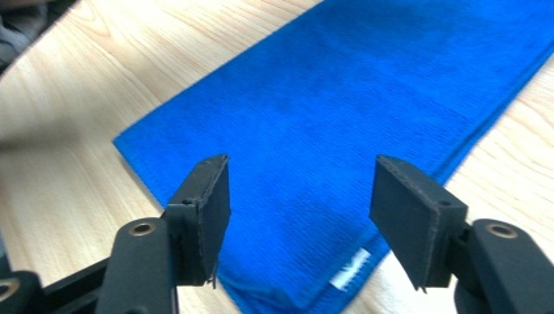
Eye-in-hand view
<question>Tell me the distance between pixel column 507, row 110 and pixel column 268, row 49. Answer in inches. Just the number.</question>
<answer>6.1</answer>
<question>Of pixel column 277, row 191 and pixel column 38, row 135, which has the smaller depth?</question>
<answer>pixel column 277, row 191</answer>
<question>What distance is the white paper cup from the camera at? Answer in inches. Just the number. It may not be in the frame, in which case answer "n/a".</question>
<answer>n/a</answer>
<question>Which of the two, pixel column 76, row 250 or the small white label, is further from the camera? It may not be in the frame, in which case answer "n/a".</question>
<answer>pixel column 76, row 250</answer>
